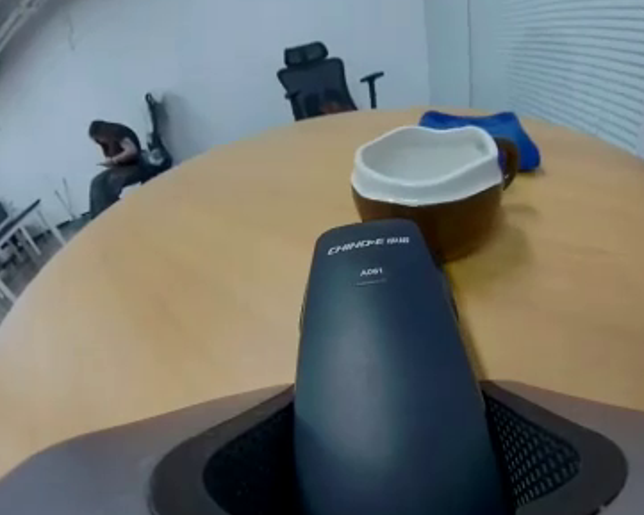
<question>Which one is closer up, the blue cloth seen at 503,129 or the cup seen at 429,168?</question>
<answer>the cup</answer>
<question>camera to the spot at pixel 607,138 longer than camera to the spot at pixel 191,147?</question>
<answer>no</answer>
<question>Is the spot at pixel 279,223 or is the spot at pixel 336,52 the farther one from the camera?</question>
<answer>the spot at pixel 336,52</answer>
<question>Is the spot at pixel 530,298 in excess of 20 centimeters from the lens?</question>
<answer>no</answer>
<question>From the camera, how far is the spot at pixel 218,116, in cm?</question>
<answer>about 267.9 centimeters</answer>
